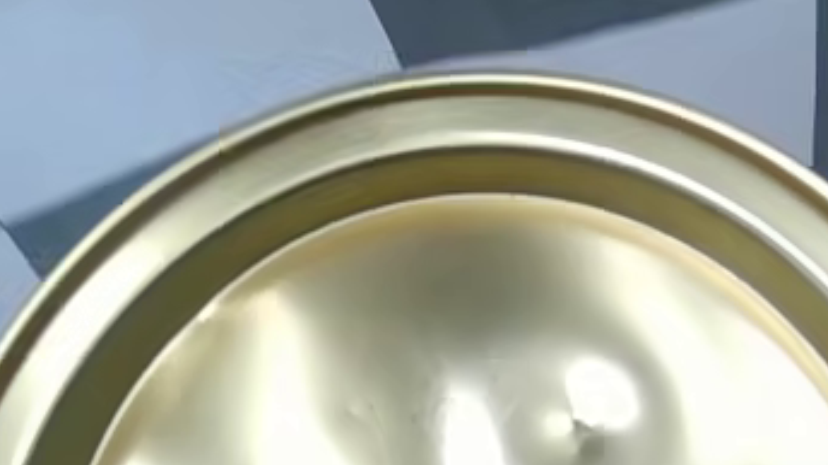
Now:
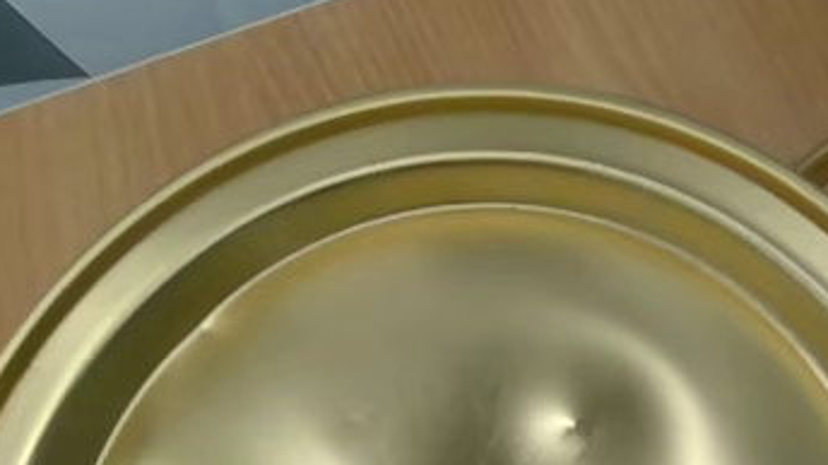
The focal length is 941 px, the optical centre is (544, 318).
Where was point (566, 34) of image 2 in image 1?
out of view
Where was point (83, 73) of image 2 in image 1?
out of view
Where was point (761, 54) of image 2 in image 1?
out of view
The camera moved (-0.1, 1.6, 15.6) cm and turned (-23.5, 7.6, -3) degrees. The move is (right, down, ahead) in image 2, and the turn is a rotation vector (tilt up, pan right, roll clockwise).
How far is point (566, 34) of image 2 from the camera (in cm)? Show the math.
Same point in image 1: out of view, so can't triangulate
Depth by eye: about 30.2 cm
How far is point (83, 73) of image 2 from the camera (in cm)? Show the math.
Same point in image 1: out of view, so can't triangulate
Depth by eye: about 40.2 cm
